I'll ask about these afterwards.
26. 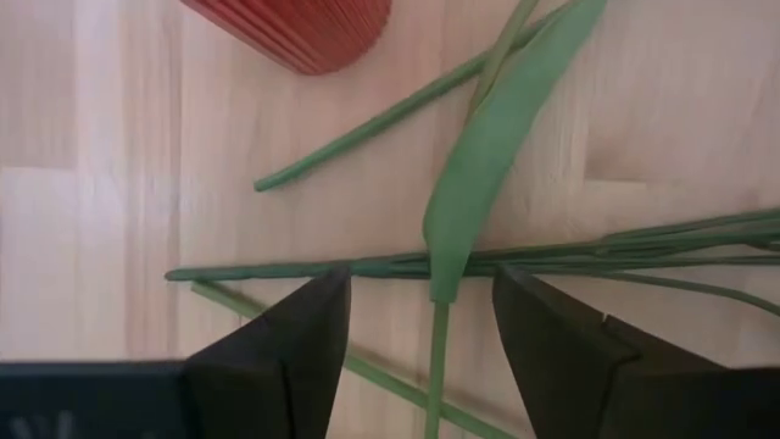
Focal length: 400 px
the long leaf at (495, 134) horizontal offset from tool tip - 0.020 m right
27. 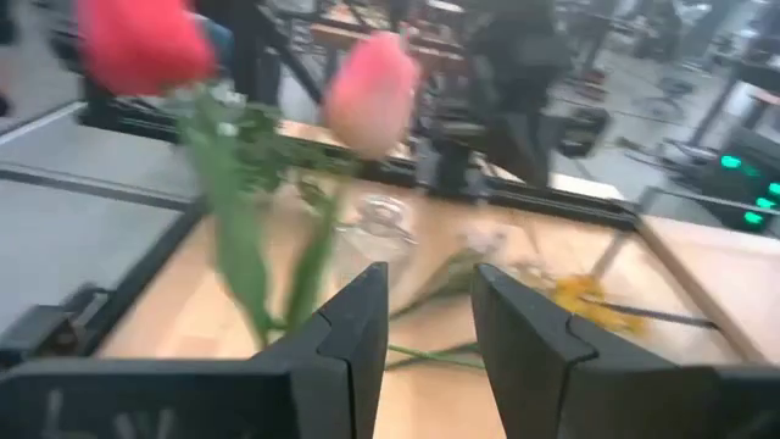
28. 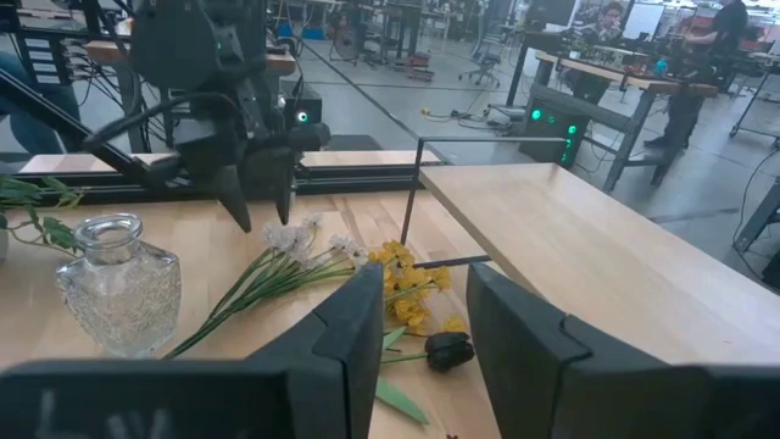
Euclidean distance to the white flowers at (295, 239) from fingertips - 0.411 m
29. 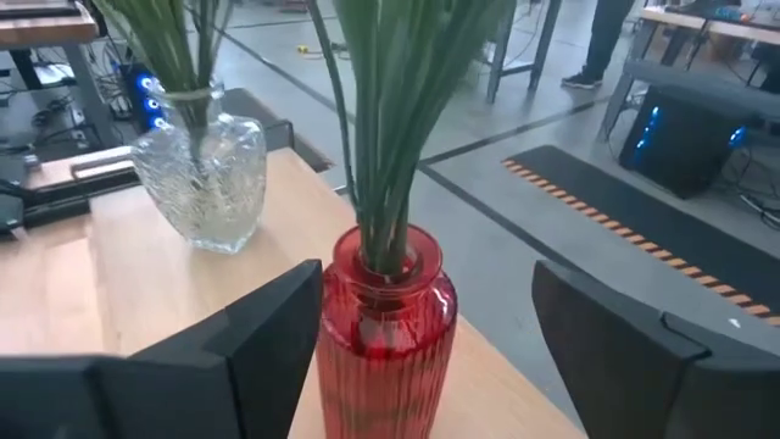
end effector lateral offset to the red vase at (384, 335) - 0.012 m left
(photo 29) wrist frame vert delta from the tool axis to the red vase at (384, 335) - 0.024 m down
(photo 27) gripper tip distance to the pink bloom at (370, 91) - 0.076 m
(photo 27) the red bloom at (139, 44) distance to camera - 0.133 m
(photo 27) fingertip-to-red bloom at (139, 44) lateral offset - 0.096 m left
